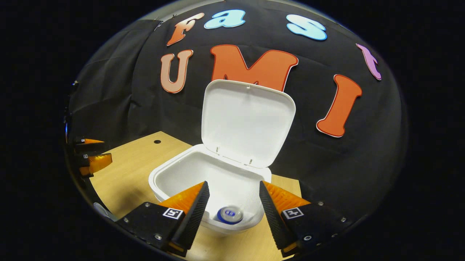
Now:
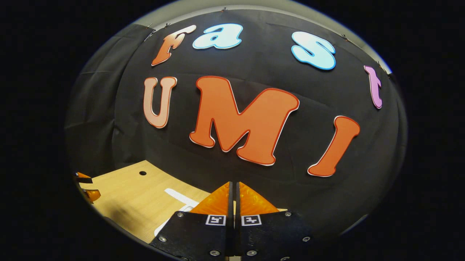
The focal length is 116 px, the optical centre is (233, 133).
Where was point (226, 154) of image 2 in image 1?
hidden
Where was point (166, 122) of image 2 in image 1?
[183, 86]
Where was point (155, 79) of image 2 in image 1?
[172, 55]
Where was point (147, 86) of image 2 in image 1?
[164, 61]
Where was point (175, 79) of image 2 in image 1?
[191, 50]
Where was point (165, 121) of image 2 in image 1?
[182, 85]
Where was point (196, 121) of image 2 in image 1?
[211, 79]
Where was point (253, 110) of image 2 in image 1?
[259, 65]
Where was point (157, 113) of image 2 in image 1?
[174, 80]
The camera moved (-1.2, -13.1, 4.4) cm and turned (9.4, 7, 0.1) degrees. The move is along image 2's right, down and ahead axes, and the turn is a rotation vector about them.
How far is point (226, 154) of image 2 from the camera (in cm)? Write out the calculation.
In image 1: hidden, so can't triangulate
Depth by eye ≈ 43.1 cm
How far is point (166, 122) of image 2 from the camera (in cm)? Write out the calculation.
In image 1: (183, 86)
Lens distortion: too large to triangulate
Depth by eye ≈ 47.5 cm
